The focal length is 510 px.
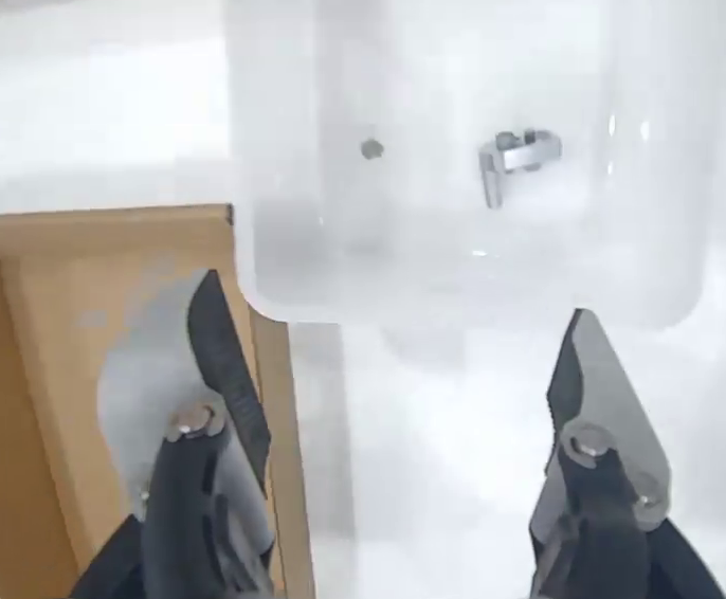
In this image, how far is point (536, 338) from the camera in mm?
308

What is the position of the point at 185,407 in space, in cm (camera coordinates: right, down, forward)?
(-3.3, 2.0, 9.5)

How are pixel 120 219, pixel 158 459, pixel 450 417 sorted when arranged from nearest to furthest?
pixel 158 459 → pixel 120 219 → pixel 450 417

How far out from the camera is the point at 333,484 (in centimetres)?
34.8

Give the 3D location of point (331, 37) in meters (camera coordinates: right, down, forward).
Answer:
(-0.017, -0.145, 0.283)

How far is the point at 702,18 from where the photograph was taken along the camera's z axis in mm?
258

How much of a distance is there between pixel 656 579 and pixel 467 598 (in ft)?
1.09

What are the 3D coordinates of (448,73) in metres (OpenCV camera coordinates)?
(0.047, -0.124, 0.281)

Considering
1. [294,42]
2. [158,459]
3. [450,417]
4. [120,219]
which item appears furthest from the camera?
[450,417]

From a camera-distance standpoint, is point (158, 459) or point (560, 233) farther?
point (560, 233)

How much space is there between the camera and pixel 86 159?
31.7cm

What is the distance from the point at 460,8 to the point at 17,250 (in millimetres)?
301

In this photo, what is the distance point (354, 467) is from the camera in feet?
1.13

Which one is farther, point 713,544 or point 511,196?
point 713,544

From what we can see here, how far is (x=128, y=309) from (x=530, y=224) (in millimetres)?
262

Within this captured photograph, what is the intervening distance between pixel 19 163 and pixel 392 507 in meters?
0.34

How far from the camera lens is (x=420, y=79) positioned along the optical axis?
0.929ft

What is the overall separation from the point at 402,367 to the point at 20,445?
0.29m

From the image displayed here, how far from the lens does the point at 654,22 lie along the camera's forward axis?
26.2 cm

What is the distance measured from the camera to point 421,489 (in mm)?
342

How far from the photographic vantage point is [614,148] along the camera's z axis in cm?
27.9

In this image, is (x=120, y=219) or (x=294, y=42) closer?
(x=120, y=219)

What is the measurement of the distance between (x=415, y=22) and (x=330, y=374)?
0.21 m
